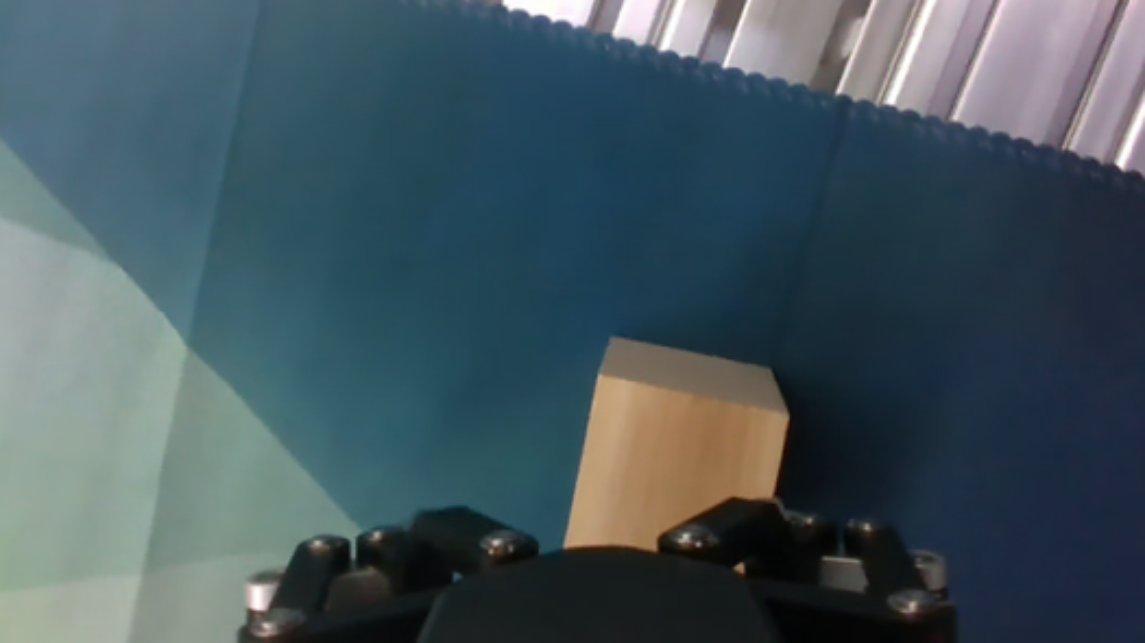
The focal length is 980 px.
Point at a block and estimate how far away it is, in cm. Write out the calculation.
Location: (688, 413)
Edges: (584, 440), (777, 479)
Size in pixels = √((777 - 584)² + (479 - 440)²) = 197 px
Actual size ≈ 6.0 cm
Distance = focal length · actual size / size in pixels = 980 · 6.0 / 197 = 29.8 cm
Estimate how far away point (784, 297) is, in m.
0.35
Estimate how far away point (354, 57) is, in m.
0.35
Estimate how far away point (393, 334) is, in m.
0.36
